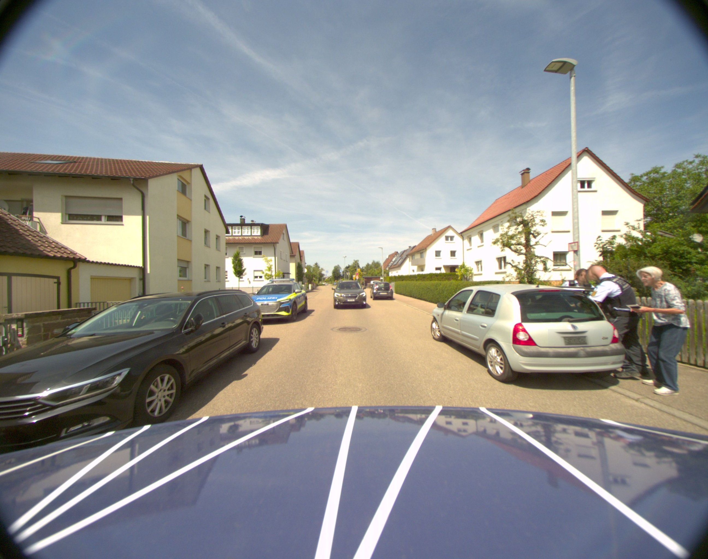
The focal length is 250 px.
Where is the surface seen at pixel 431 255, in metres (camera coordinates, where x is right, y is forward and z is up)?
(12.40, 40.67, 4.40)

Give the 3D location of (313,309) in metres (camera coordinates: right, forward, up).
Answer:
(-2.55, 14.99, -1.66)

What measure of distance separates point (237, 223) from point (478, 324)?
106 ft

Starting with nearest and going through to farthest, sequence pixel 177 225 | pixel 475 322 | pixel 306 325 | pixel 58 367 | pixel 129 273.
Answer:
pixel 58 367 → pixel 475 322 → pixel 306 325 → pixel 129 273 → pixel 177 225

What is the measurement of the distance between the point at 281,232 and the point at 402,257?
32645 mm

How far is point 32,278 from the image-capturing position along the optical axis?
7.65 m

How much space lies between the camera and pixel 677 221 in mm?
26459

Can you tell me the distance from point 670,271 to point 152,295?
75.1 ft

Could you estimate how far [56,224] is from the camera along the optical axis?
11571 millimetres

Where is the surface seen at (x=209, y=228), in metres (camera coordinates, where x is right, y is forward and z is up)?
(-11.50, 19.53, 4.23)

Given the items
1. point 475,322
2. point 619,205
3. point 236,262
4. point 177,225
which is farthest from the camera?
point 236,262

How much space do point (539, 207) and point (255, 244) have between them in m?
28.3

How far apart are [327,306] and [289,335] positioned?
8.52 meters

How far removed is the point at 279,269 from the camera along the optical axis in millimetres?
31054

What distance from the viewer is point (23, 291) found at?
24.3ft

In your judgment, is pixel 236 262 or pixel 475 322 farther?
pixel 236 262

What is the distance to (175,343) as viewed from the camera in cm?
331

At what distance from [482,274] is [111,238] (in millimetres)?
27432

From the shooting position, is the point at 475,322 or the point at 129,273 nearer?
the point at 475,322

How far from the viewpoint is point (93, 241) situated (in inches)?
465

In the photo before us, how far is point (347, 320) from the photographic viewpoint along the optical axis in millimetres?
10369

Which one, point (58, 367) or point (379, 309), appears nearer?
point (58, 367)

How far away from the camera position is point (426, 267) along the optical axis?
41.1 m
